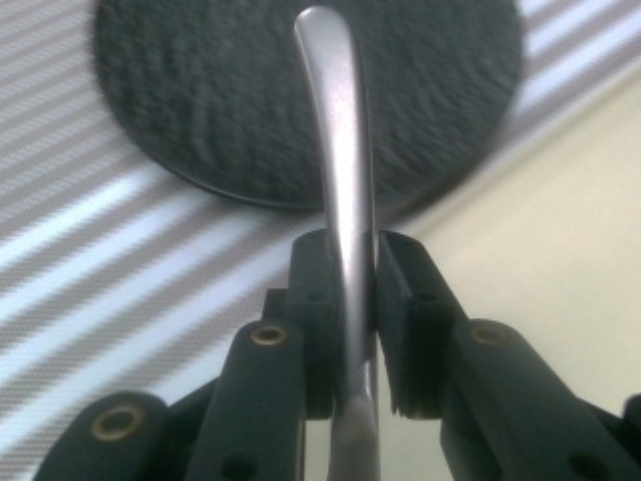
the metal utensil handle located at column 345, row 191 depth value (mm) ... 95
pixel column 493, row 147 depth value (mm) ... 213
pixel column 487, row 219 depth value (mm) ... 198
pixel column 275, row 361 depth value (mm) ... 64
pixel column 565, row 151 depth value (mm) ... 213
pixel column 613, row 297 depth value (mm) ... 191
